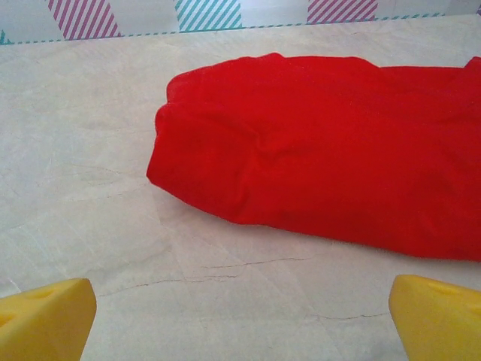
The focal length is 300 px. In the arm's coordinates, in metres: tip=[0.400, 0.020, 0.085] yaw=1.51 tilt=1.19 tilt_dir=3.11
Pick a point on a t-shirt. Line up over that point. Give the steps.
T-shirt: pixel (322, 168)
Spot straight below the gripper: (251, 348)
Offset right in the image ≈ 0.043 m
Offset up in the image ≈ 0.077 m
Image right, in the arm's axes = (cos(yaw), sin(yaw)) = (cos(1.51), sin(1.51)) = (0.061, 0.998)
Image up, in the arm's axes = (-sin(yaw), cos(yaw)) = (-0.998, 0.061)
Move = offset right × image right + offset up × image up = 0.043 × (0.061, 0.998) + 0.077 × (-0.998, 0.061) = (-0.074, 0.048) m
Goal = tip + move = (0.400, 0.020) + (-0.074, 0.048) = (0.326, 0.068) m
Distance to move = √((-0.074)² + 0.048²) = 0.088 m
Already lined up (within 0.02 m)? 0.088 ≥ 0.02, so no
